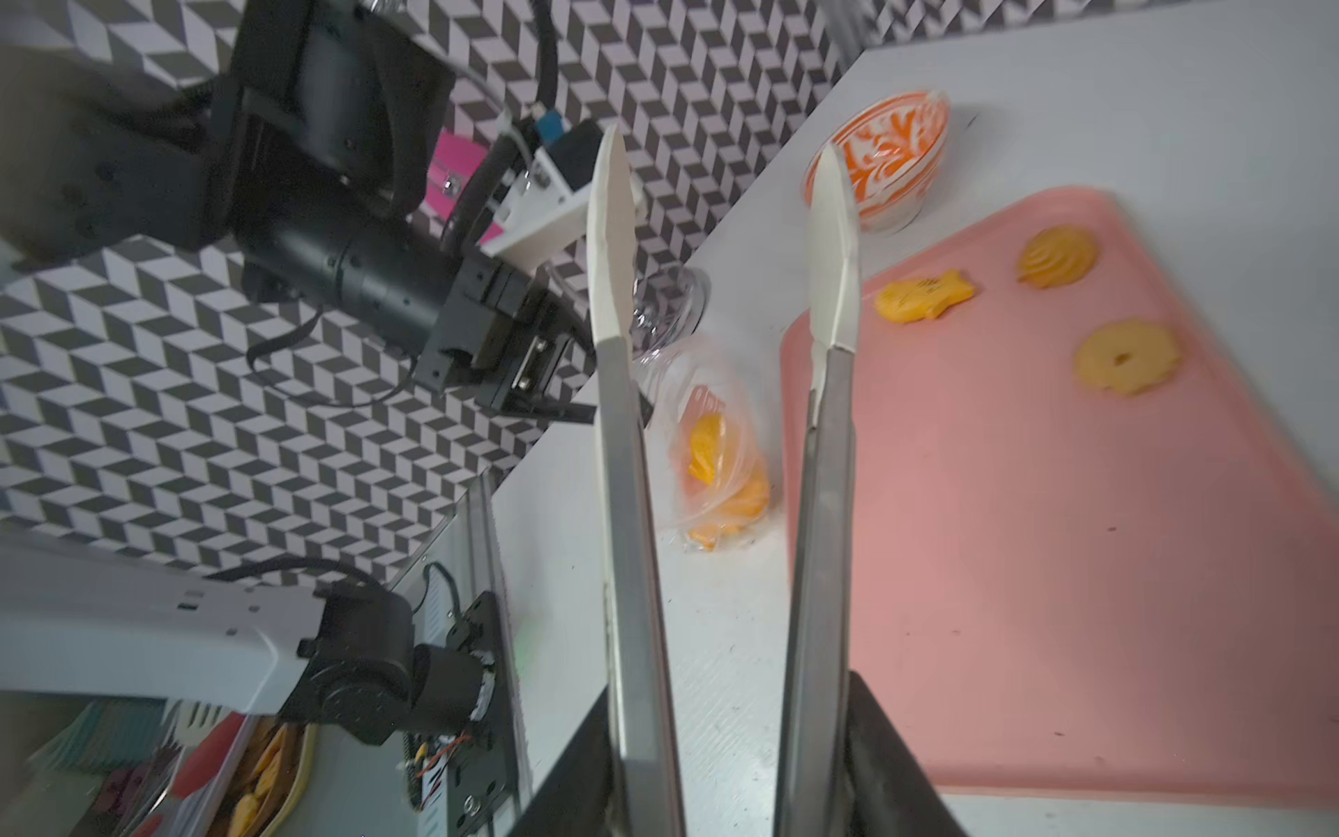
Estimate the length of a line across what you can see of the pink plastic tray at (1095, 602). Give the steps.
True size ≈ 30.2 cm
Edge pixels: (1093, 792), (1102, 193)
Apparent size = sqrt((1102 - 1093)^2 + (792 - 193)^2) = 599 px
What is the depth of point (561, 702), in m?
0.349
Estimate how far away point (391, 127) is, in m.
0.197
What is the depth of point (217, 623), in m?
0.288
